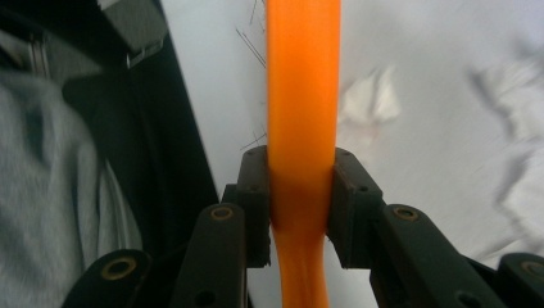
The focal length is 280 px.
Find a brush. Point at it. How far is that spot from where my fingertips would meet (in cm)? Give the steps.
Where the fingertips would meet: pixel (293, 169), depth: about 11.2 cm
Brush: pixel (302, 96), depth: about 8.3 cm
Forward = object depth - fingertip depth = 8.3 - 11.2 = -2.9 cm
Right of the fingertips: about 0.0 cm
Down from the fingertips: about -2.3 cm
Distance = sqrt(forward^2 + right^2 + down^2) = sqrt((-2.9)^2 + 0.0^2 + (-2.3)^2) = 3.7 cm
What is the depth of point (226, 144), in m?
0.20
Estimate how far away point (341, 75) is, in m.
0.19
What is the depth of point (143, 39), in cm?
22.8
